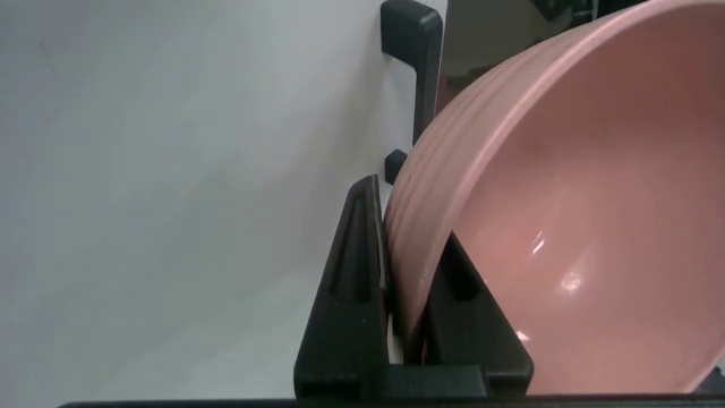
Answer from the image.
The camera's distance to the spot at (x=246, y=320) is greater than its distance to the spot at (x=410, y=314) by 11.3 centimeters.
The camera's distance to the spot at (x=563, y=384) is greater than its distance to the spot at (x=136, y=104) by 5.4 centimeters.
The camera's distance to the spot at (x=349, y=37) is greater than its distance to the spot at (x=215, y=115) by 2.1 centimeters.
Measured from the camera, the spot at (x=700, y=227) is 13.5 centimeters away.
